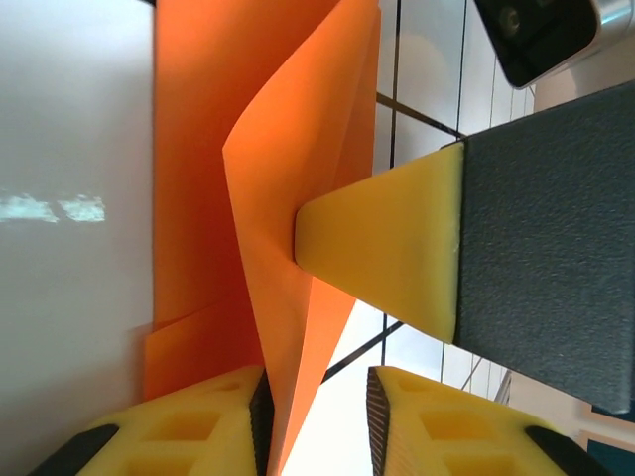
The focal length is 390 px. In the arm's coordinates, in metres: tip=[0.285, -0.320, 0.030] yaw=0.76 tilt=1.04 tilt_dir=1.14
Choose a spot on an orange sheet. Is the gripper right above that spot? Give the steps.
Orange sheet: at (285, 146)
Where the gripper would land: (298, 376)
Error right in the picture ≈ -0.001 m
Error up in the picture ≈ 0.057 m
Picture right, in the arm's axes = (cos(yaw), sin(yaw)) = (cos(0.76), sin(0.76)) = (0.725, 0.689)
Picture up, in the arm's axes = (-sin(yaw), cos(yaw)) = (-0.689, 0.725)
Move = error right * picture right + error up * picture up = -0.001 * (0.725, 0.689) + 0.057 * (-0.689, 0.725) = (-0.040, 0.041) m
New position = tip + move = (0.285, -0.320) + (-0.040, 0.041) = (0.245, -0.279) m
Length of the move = sqrt((-0.040)^2 + 0.041^2) = 0.057 m
Lined up (within 0.02 m)? 0.057 >= 0.02, so no
